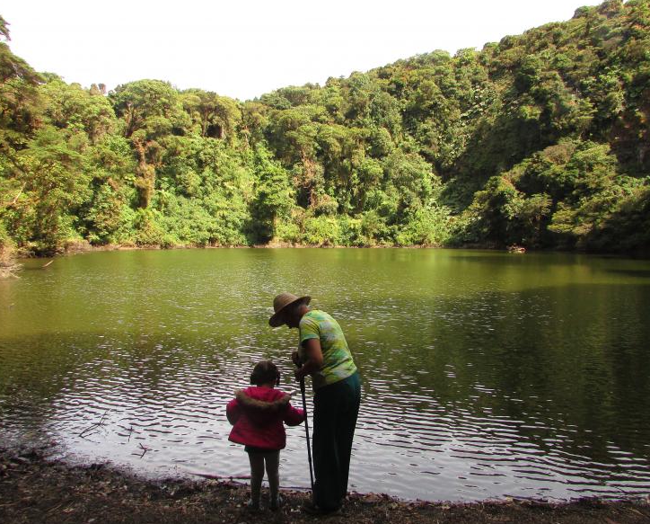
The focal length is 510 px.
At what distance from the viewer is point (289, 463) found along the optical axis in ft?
18.7

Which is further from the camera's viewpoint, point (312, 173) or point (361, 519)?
point (312, 173)

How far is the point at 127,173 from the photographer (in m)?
53.6

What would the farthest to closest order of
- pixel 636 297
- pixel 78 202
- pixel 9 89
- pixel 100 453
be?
pixel 78 202
pixel 9 89
pixel 636 297
pixel 100 453

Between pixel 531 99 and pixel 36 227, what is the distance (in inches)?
2093

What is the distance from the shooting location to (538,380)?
9.24 metres

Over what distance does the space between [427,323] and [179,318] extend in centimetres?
726

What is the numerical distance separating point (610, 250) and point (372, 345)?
1523 inches

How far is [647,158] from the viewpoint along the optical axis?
159ft

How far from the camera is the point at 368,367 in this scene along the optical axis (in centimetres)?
1015

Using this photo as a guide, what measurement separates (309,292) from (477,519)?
16.8m

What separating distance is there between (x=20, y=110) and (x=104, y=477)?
3380 cm

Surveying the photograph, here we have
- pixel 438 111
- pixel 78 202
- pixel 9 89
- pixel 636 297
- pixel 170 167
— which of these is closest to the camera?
pixel 636 297

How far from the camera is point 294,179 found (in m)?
65.5

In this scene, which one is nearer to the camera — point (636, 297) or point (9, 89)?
point (636, 297)

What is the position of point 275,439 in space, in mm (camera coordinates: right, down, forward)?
(-408, 1454, 4136)

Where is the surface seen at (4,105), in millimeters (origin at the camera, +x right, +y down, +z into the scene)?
(-19415, -9475, 30768)

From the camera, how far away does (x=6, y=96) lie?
30.2 metres

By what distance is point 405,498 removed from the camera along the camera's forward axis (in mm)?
4891

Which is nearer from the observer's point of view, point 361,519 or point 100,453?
point 361,519

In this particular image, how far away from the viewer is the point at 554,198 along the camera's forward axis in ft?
161

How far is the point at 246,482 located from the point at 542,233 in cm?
4979

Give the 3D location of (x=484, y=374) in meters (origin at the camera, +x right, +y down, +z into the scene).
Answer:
(3.02, 2.13, 9.65)
